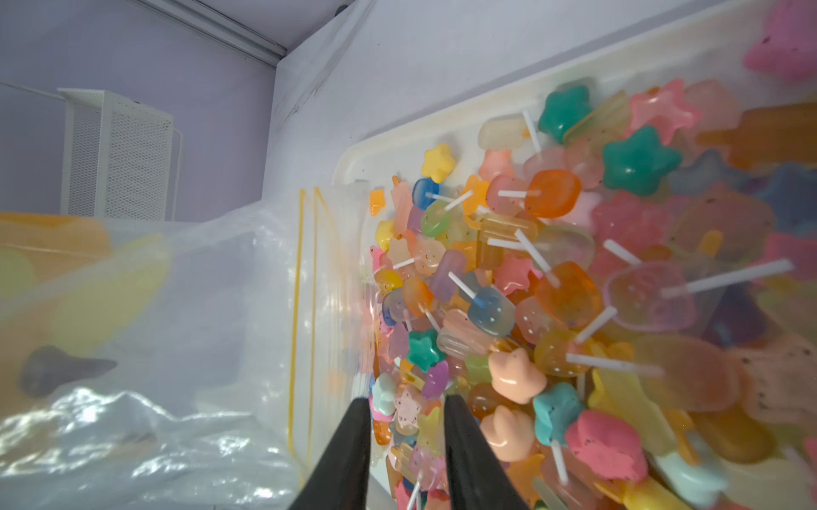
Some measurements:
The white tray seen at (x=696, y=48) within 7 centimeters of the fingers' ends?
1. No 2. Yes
1
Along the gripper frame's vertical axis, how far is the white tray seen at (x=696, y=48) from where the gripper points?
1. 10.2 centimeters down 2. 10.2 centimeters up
2
